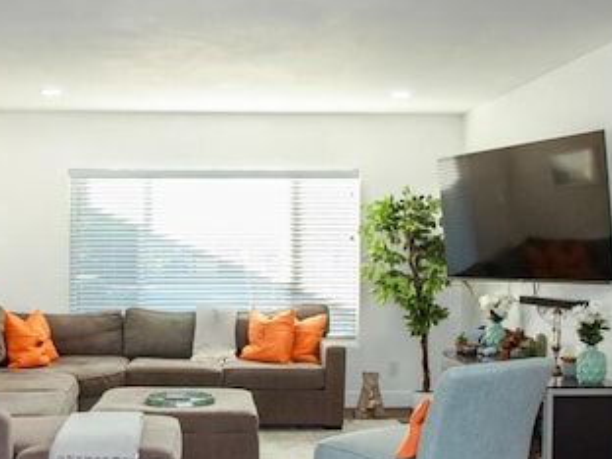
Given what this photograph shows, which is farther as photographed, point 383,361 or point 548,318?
point 383,361

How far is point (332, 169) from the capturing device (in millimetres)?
7885

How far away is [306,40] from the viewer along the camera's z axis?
17.0ft

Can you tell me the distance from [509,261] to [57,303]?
374 cm

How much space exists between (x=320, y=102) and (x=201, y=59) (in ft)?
5.94

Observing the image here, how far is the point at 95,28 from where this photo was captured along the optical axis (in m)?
4.81

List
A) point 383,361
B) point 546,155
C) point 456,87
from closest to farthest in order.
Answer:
point 546,155, point 456,87, point 383,361

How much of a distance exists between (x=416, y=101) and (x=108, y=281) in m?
2.93

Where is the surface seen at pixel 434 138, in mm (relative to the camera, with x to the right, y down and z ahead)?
(1089, -781, 8051)

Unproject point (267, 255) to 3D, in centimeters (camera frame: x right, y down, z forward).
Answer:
(-33, 23, 781)

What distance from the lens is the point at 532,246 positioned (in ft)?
18.7

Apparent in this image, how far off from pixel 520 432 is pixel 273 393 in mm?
3064

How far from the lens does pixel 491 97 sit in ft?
23.5

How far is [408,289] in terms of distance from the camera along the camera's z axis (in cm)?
728

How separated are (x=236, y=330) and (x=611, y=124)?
3.31 metres

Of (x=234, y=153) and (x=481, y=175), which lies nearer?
(x=481, y=175)

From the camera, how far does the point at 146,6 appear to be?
14.6 ft

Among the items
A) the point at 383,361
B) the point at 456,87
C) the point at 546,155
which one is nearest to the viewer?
the point at 546,155

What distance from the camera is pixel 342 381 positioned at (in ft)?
22.1

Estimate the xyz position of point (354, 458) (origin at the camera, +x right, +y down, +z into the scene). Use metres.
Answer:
(0.20, 0.98, 3.91)

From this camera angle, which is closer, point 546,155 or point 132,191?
point 546,155

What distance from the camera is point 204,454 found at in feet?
16.3

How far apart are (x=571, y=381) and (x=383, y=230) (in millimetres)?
2488
